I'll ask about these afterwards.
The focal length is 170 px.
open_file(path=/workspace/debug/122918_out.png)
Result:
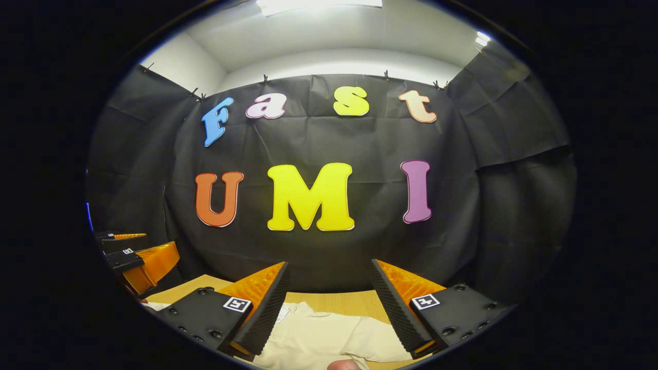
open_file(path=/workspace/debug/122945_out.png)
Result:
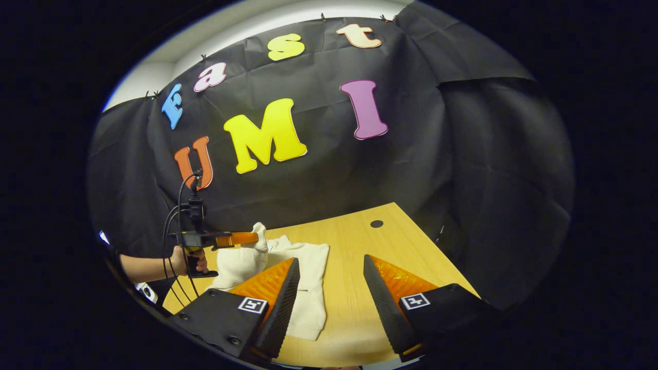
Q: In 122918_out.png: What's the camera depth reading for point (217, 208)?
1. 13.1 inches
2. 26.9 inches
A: 2
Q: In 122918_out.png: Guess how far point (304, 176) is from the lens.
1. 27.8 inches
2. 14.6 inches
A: 1
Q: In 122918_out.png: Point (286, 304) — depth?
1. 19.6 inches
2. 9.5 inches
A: 1
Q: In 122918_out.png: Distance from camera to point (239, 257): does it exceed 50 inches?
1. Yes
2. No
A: 2
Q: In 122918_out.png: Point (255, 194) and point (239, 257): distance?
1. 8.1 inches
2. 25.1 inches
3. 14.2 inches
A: 3
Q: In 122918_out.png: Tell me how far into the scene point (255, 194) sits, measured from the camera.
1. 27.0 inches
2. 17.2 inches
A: 1
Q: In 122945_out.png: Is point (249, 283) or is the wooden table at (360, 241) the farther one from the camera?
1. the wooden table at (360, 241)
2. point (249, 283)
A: 1
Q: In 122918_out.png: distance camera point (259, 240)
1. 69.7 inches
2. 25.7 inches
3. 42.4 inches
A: 2
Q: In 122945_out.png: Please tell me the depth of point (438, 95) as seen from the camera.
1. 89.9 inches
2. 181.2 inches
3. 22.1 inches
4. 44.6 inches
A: 3
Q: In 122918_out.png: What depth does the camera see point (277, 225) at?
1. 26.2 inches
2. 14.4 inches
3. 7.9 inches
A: 1
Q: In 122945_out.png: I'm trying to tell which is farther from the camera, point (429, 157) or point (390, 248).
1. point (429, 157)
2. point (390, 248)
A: 1
